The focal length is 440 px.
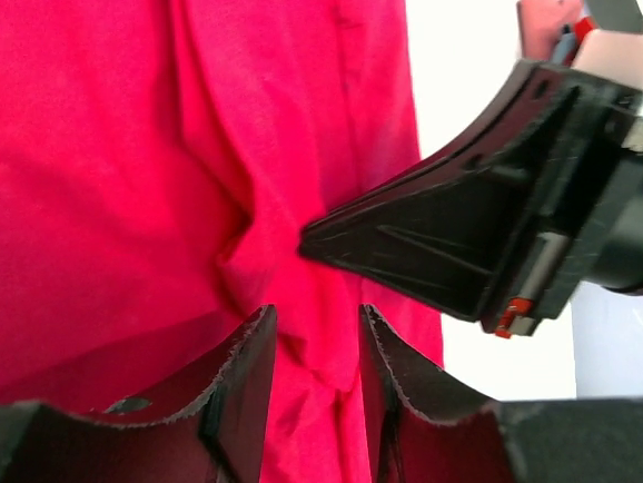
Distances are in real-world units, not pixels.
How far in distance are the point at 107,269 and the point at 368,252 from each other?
0.096 m

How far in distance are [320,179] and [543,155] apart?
9.8cm

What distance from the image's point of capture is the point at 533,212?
145 mm

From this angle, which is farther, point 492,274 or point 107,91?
point 492,274

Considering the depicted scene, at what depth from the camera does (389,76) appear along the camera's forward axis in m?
0.239

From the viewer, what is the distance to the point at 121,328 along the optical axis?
0.137 m

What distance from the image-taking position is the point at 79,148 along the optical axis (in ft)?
0.422

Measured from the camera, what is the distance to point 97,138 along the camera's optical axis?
13.2 centimetres

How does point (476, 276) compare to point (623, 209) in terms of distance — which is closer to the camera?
point (623, 209)

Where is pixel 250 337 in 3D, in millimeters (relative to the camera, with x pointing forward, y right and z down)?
(112, -18, 25)

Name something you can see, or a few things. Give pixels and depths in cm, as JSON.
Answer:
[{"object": "shirt", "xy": [146, 158], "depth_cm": 14.3}]

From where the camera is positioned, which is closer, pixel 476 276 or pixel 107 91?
pixel 107 91

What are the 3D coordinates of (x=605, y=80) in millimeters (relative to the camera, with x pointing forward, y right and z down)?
(131, 89, -51)

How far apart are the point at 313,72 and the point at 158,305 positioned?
12.4cm

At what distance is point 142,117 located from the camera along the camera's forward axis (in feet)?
0.466

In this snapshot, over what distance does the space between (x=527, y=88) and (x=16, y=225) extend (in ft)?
0.526

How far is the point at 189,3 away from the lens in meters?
0.146

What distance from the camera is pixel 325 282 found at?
19.7 cm
